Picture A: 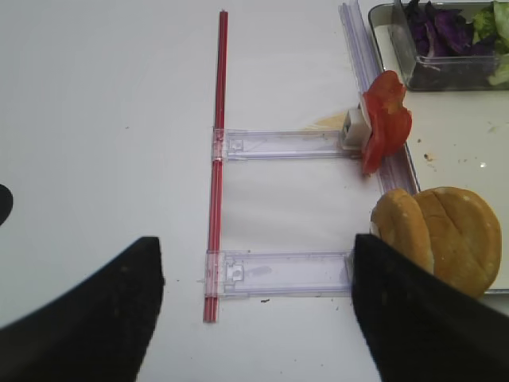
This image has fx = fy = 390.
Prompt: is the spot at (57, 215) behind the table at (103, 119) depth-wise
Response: No

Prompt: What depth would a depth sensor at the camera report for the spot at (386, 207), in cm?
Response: 28.2

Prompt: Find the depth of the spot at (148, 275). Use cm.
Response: 10.5

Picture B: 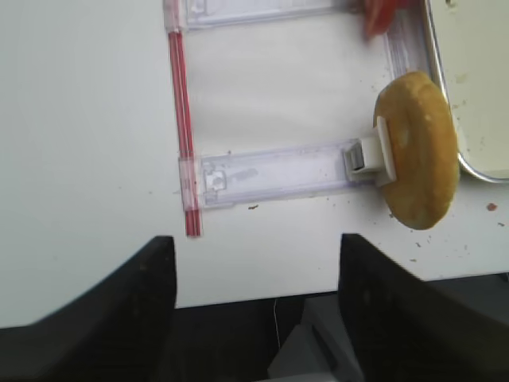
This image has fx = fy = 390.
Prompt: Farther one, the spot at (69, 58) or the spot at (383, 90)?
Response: spot at (69, 58)

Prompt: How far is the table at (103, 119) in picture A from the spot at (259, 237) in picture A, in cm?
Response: 21.8

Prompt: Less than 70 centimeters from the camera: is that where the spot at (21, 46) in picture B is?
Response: Yes

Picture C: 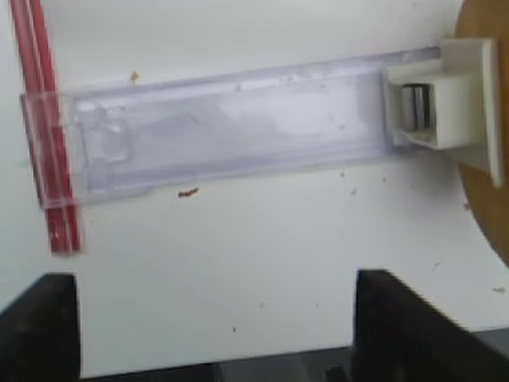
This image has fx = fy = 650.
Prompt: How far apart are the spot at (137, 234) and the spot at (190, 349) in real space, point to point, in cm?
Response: 4.8

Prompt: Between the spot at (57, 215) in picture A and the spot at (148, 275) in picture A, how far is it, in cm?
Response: 30.3

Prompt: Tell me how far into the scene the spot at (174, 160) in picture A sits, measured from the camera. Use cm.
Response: 39.5

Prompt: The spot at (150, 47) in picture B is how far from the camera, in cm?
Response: 29.8

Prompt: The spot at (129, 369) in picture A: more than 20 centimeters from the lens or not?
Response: No

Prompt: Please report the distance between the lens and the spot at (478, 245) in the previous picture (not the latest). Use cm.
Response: 27.8

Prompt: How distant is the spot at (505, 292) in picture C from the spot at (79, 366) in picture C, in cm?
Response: 17.7

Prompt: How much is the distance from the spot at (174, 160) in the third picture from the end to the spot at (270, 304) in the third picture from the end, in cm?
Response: 17.1

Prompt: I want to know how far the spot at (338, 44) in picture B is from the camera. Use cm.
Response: 29.8

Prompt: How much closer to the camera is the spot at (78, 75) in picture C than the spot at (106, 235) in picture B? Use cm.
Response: 6.6

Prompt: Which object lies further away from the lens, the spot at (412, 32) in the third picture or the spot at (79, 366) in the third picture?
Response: spot at (412, 32) in the third picture

